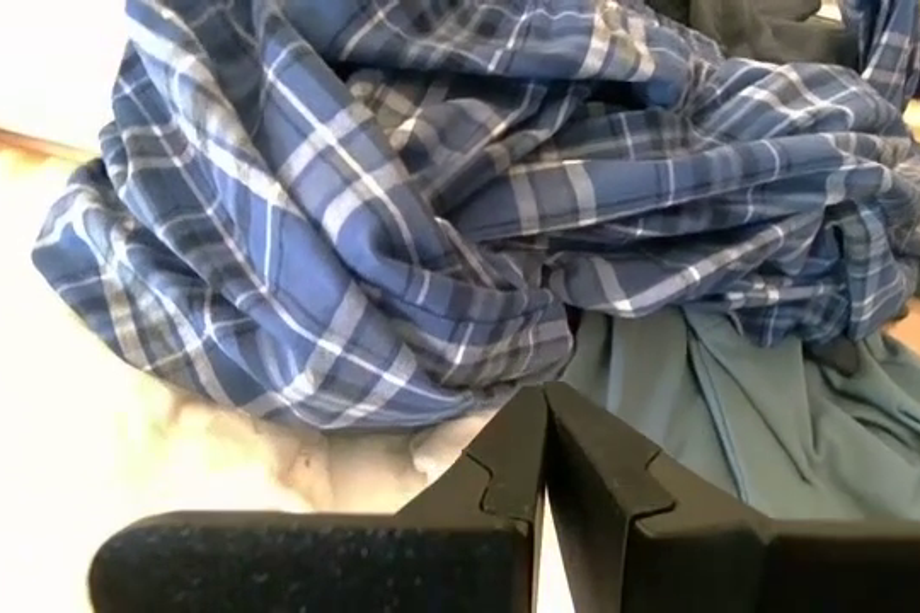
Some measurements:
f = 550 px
closest to end effector among the plaid shirt located at (627, 162) and the grey cloth located at (828, 445) ... plaid shirt
